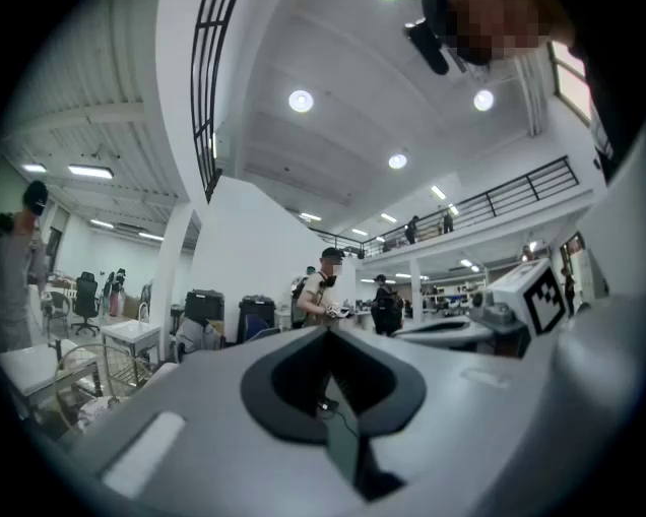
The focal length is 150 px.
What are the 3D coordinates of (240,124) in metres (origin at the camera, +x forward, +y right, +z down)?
(2.815, -2.136, -3.398)

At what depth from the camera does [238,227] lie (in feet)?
9.843

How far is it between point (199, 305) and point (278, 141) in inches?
217.30

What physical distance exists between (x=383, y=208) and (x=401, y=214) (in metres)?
1.344

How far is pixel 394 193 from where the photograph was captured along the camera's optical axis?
20.920 feet

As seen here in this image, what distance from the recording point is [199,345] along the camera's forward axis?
50.93 inches

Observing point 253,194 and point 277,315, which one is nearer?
point 277,315

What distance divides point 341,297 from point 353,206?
17.787 feet

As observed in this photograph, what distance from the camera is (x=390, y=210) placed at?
25.123 ft

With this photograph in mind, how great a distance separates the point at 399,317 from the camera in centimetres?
199.2

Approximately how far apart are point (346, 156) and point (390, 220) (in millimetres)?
5015

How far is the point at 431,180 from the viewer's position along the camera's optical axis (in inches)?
203.96

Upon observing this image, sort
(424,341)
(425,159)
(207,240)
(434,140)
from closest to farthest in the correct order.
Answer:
(424,341), (207,240), (434,140), (425,159)

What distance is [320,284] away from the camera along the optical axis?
1.278 meters

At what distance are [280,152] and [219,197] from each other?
3.430 m

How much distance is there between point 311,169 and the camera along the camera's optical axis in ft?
18.621

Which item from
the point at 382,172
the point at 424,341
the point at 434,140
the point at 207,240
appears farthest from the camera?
the point at 382,172

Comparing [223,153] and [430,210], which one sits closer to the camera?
[223,153]

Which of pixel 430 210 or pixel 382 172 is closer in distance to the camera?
pixel 382 172

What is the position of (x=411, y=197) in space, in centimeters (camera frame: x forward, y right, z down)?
(646.0, 431.6, -293.7)

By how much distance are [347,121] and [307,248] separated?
162.66 inches

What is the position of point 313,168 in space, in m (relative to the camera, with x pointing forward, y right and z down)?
(5.617, -0.401, -3.671)

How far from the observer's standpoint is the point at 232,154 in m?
3.643
